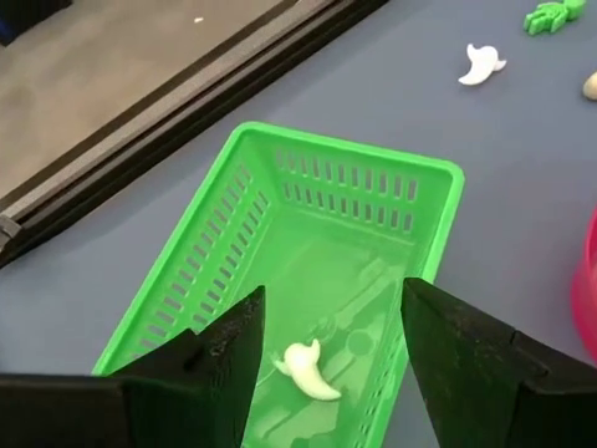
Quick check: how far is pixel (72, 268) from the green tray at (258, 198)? About 0.138 meters apart.
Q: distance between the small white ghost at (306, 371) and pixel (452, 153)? Roughly 0.151 meters.
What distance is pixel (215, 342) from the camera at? That's 0.069 meters.
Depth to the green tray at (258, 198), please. Roughly 0.229 meters.
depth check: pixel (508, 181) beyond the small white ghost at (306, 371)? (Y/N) Y
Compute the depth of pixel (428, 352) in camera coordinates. 0.087 meters, roughly.
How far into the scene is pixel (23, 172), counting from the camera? Roughly 1.526 meters from the viewpoint.
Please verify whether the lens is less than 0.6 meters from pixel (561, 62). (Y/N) Y
